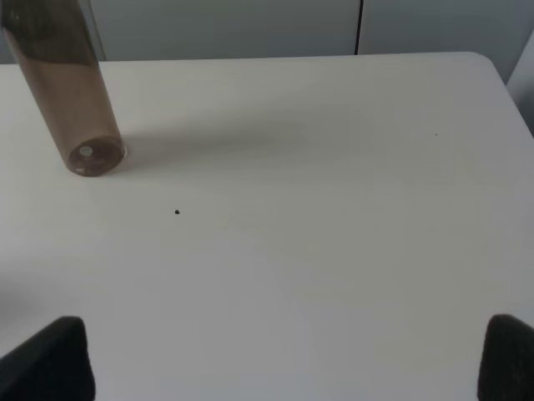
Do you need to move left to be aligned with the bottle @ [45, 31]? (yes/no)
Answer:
yes
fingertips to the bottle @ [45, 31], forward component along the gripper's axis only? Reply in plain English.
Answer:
The axial distance from the jaws to the bottle @ [45, 31] is 0.321 m.
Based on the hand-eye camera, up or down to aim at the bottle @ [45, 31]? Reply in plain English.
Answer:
Aiming the end effector at the bottle @ [45, 31] requires, in the camera image, a move up.
